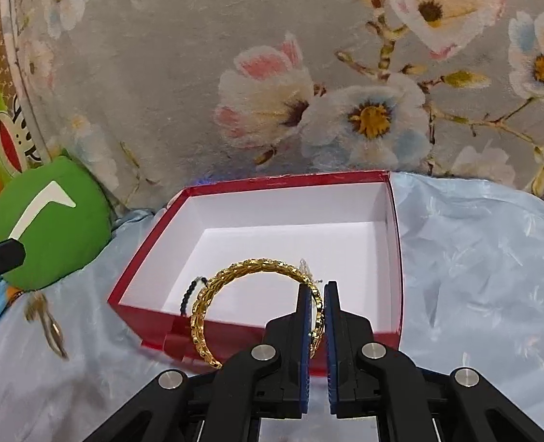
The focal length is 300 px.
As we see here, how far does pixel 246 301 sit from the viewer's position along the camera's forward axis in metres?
0.39

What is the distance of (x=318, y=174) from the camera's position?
415 mm

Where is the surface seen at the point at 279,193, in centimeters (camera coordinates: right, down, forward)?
(1.0, -4.1, 45.1)

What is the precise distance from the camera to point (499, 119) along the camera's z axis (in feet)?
1.16

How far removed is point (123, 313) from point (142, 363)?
7.4 cm

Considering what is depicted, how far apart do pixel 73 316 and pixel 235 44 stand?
0.52 metres

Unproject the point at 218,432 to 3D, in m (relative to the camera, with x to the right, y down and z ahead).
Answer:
(-0.013, 0.043, 0.050)

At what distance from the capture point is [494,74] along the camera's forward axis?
1.024ft

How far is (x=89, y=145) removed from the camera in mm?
567

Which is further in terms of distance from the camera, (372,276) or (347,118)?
(347,118)

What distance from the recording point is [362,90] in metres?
0.40

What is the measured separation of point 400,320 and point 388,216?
18.9cm

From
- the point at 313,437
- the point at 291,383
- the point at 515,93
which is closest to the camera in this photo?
the point at 291,383

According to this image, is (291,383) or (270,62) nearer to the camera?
(291,383)

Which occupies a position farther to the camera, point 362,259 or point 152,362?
point 362,259

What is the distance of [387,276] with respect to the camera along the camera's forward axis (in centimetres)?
35.5

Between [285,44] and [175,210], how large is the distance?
0.994ft

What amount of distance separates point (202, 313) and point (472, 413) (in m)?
0.12

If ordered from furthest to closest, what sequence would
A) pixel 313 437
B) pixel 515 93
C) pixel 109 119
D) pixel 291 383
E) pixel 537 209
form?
1. pixel 109 119
2. pixel 537 209
3. pixel 515 93
4. pixel 313 437
5. pixel 291 383

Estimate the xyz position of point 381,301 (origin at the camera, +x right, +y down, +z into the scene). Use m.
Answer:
(0.128, 0.096, 0.329)

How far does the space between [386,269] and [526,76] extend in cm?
37.4

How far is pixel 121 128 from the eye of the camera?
530 millimetres

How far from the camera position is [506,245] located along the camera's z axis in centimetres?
33.3
